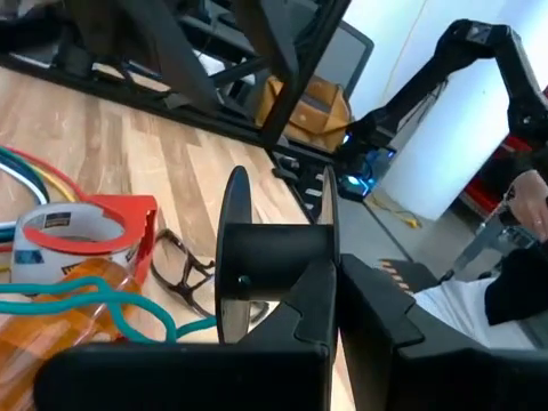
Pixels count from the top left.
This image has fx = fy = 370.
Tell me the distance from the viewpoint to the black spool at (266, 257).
0.121 metres.
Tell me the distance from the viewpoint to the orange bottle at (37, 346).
0.199 metres.
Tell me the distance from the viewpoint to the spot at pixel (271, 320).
0.067 metres.
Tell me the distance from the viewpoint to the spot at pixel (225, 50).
1.022 metres.
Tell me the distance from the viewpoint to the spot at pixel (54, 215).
0.309 metres.
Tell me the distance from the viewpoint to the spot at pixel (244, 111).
0.855 metres.
